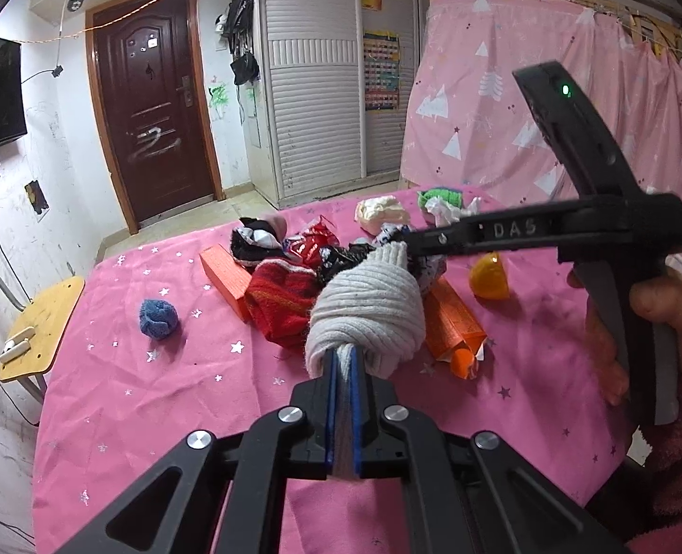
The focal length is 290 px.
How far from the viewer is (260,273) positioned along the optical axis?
197 millimetres

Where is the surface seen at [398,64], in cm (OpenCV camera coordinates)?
(47.1, -175.8, 191.2)

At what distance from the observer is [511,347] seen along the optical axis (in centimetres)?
18.6

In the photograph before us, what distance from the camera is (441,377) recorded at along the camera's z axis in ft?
0.57

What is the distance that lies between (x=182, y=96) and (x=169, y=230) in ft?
3.59

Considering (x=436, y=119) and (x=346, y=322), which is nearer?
(x=346, y=322)

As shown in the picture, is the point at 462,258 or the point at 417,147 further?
the point at 417,147

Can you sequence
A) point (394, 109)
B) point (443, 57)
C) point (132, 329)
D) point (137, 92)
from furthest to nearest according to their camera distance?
point (394, 109)
point (137, 92)
point (443, 57)
point (132, 329)

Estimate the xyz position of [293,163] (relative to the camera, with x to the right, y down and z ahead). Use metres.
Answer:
(-0.333, -0.799, 1.936)

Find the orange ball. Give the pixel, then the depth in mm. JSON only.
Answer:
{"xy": [488, 277], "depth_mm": 213}

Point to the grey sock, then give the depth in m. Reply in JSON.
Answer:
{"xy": [370, 313], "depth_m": 0.127}

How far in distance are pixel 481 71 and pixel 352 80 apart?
994 mm

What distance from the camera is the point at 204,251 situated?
26.0 cm

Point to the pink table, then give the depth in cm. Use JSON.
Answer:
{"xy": [160, 417], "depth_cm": 15.0}

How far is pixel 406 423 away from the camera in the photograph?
7.1 cm

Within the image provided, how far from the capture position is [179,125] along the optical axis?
1848mm

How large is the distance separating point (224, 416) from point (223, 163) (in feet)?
8.19

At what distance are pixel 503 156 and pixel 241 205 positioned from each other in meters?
1.91

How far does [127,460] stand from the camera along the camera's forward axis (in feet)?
0.40

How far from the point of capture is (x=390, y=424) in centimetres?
7.2
